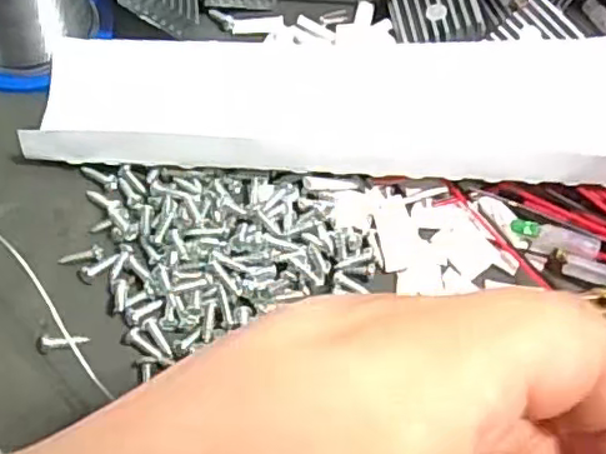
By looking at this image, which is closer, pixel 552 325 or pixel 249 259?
pixel 552 325

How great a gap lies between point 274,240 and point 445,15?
0.383 ft

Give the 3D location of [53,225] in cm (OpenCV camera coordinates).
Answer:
(-8.5, 0.0, 23.2)

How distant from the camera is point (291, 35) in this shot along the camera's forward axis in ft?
0.93

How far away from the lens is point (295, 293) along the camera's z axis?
225 millimetres

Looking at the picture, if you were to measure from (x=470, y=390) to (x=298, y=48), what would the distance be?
20.4 centimetres

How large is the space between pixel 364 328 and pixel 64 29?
0.671ft

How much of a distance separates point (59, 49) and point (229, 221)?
98 millimetres

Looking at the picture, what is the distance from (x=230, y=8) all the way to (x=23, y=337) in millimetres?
156

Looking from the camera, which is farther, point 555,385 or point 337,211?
point 337,211

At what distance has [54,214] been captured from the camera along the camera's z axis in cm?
23.5

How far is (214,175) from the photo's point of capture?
24.4 centimetres

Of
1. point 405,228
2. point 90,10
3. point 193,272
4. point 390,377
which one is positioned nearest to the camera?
point 390,377

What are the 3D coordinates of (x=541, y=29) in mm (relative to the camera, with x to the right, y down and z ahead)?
(90, -75, 271)

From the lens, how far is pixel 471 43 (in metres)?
0.27

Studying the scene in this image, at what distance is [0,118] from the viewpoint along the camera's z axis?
25.3 cm

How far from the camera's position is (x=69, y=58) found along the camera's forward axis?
0.857 feet

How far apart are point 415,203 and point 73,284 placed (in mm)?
119

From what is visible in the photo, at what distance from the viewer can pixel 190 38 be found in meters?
0.28

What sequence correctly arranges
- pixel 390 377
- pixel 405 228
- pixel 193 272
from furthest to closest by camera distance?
pixel 405 228
pixel 193 272
pixel 390 377

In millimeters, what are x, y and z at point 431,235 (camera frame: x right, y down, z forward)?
(44, 3, 242)

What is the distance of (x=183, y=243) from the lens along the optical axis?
8.84 inches
